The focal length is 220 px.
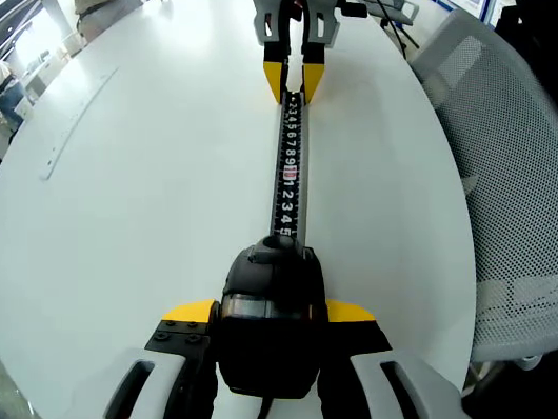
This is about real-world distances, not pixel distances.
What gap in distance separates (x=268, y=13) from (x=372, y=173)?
0.19m

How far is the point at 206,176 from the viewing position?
202 millimetres

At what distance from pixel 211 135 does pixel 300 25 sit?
324mm

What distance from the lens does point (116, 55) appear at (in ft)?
1.23

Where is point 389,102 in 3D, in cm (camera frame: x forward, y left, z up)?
(23.6, -14.1, 13.5)

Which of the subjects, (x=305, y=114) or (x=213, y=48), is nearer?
(x=305, y=114)

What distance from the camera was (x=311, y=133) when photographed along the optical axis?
0.711ft

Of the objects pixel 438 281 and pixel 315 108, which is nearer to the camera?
pixel 438 281

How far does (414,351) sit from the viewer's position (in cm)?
13.3

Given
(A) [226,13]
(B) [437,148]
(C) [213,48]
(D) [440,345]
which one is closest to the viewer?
(D) [440,345]

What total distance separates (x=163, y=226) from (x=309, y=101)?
193 mm

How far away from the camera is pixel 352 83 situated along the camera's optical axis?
25.0cm

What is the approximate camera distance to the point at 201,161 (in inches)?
8.23

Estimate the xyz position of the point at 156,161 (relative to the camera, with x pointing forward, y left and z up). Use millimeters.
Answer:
(213, 134, 51)

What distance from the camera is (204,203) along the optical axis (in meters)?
0.19

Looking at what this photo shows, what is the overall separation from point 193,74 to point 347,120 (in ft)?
0.79

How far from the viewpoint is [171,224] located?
0.18m

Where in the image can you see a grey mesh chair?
[517, 206]
